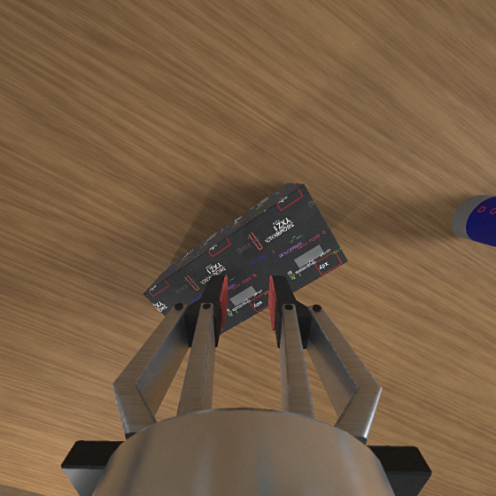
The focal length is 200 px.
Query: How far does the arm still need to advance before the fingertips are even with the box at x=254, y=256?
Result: 1.8cm.
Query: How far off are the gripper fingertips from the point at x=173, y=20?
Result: 22.0cm.
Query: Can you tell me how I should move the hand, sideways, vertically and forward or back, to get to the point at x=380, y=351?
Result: Right 17.8cm, down 14.8cm, forward 7.5cm.
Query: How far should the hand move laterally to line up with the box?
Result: Right 0.5cm.
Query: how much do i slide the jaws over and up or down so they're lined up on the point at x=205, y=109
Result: Left 3.9cm, up 13.2cm.
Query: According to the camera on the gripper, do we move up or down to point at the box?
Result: Up.
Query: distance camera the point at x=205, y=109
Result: 18.0cm.
